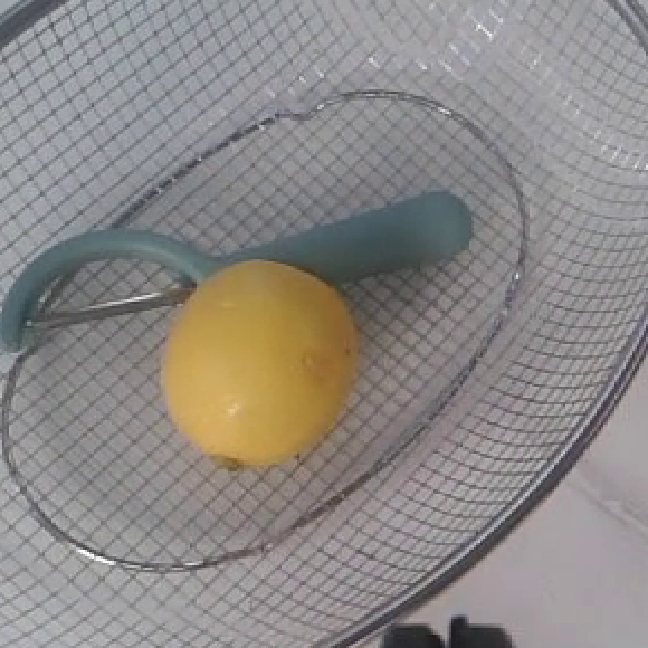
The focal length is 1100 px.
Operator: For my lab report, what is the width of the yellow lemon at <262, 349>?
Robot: Approximately 2.2 in.
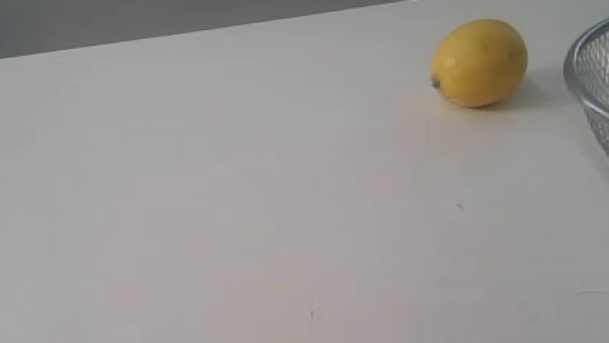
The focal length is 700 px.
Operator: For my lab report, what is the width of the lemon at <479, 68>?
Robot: Approximately 2.4 in.
